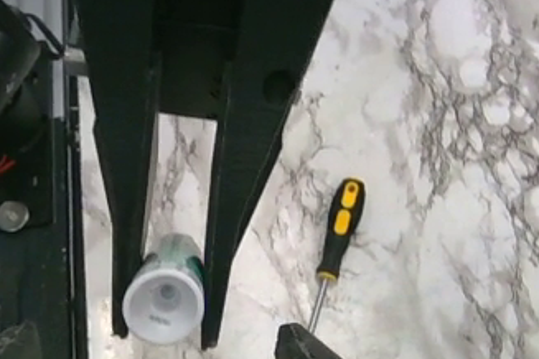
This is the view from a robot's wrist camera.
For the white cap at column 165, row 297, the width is 2.0 cm.
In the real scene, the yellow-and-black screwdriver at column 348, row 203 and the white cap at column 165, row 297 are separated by 37.1 cm, point to point.
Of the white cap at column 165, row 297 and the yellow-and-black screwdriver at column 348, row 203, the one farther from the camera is the yellow-and-black screwdriver.
